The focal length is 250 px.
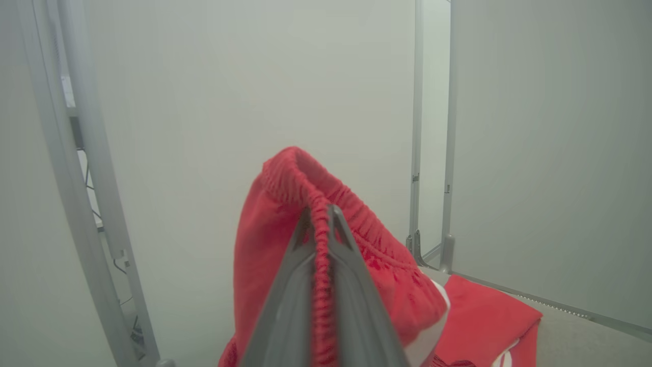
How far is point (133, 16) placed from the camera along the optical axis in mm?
346

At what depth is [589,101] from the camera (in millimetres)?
599

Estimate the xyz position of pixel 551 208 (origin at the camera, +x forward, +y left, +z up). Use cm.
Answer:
(70.3, -64.7, -3.9)

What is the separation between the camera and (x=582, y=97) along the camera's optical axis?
604 millimetres

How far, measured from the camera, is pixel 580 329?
386 millimetres

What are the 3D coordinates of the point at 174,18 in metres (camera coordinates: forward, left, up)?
(0.378, 0.239, 0.277)

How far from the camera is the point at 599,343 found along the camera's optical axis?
1.158 ft

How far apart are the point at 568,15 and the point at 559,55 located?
0.317 feet

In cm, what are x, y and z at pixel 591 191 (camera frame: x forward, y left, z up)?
(63.7, -70.5, 1.0)

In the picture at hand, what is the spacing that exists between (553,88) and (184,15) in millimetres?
870

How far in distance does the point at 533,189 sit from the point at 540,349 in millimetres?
533

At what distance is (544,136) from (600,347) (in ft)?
1.810

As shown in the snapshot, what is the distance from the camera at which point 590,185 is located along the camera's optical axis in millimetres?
636

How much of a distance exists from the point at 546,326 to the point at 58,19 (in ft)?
2.696

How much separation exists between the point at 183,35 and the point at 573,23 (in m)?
0.883

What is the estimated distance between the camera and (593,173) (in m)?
0.626

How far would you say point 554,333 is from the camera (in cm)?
38.1

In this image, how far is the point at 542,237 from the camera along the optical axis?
0.737m
